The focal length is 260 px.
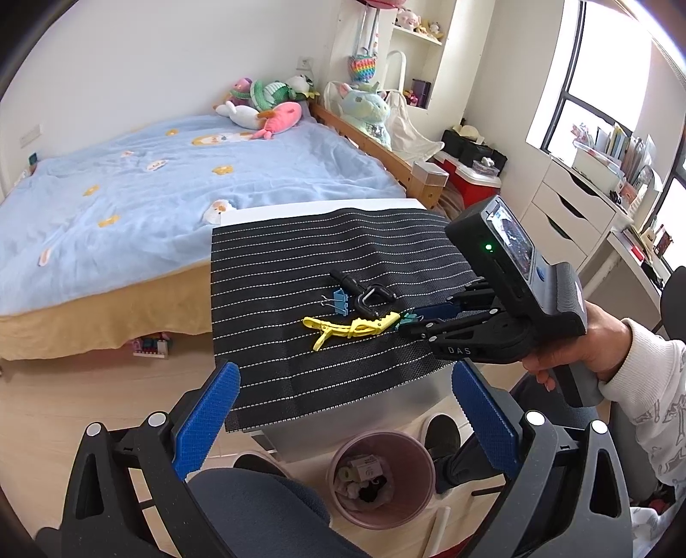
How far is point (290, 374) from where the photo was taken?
23.7 cm

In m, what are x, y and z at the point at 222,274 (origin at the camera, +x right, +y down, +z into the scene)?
(-0.155, -0.021, 0.306)

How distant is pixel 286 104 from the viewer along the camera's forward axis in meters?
0.95

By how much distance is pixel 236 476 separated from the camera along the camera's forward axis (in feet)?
0.58

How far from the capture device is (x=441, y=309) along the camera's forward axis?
26.4cm

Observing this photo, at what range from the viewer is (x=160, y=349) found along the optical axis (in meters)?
0.66

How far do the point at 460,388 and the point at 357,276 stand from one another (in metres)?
0.25

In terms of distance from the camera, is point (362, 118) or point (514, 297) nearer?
point (514, 297)

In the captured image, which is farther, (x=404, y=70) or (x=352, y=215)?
(x=404, y=70)

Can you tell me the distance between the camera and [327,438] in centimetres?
38.6

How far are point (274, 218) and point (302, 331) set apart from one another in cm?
21.7

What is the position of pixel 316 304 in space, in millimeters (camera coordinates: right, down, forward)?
(-34, 14, 298)

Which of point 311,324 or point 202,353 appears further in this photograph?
point 202,353

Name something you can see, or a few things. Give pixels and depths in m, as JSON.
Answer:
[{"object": "blue cover", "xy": [150, 193], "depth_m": 0.535}, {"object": "small white table", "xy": [300, 210], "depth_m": 0.428}, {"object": "pink bin", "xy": [381, 476], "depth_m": 0.530}, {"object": "yellow hair clip", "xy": [351, 328], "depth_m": 0.267}]

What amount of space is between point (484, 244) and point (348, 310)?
18.1 cm

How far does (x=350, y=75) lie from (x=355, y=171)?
0.88m

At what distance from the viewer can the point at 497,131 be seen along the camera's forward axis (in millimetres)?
1317

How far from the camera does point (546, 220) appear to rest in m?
0.78
